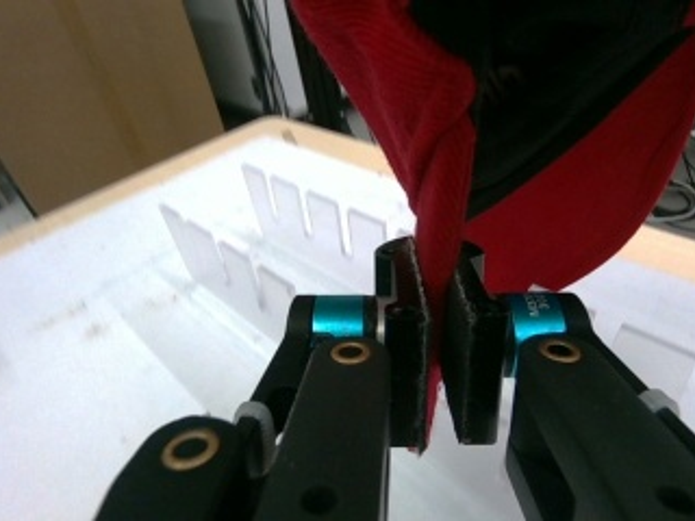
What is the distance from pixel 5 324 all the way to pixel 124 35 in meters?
1.62

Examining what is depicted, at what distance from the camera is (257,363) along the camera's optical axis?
282 millimetres

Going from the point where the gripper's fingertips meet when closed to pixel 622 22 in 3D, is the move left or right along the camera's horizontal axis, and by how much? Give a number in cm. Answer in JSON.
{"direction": "right", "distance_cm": 3.2}

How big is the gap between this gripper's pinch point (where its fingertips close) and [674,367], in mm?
124

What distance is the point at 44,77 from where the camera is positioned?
1565 millimetres

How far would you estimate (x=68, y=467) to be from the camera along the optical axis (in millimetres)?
248

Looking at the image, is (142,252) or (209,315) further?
(142,252)

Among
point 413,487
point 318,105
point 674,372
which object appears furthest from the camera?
point 318,105

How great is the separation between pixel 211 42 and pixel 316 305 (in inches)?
94.97

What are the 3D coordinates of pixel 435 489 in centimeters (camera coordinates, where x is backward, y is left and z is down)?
(-20.4, -3.9, 10.0)

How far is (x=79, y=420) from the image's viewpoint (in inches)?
10.70

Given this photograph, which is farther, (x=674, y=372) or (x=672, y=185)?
(x=672, y=185)

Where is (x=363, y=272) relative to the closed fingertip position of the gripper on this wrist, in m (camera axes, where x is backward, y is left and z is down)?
(-0.195, 0.005, 0.001)

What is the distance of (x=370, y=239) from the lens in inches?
10.90

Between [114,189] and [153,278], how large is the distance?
0.23 m

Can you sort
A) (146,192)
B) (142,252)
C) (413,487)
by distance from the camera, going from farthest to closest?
(146,192) → (142,252) → (413,487)

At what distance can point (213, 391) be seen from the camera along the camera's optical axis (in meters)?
0.27

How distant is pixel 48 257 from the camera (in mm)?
423

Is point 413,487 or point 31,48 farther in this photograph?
point 31,48

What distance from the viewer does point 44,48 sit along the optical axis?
1537mm

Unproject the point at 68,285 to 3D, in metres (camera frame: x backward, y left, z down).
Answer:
(-0.382, 0.218, 0.020)

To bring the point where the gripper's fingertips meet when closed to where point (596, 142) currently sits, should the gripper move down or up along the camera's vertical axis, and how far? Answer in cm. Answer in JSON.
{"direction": "up", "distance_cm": 3.6}

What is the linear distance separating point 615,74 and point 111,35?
6.246 ft

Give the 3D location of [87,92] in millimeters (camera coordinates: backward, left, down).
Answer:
(-1650, 880, -573)

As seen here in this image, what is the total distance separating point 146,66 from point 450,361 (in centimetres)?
193.7

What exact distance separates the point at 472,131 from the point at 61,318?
1.175 feet

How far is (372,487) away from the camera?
0.05 metres
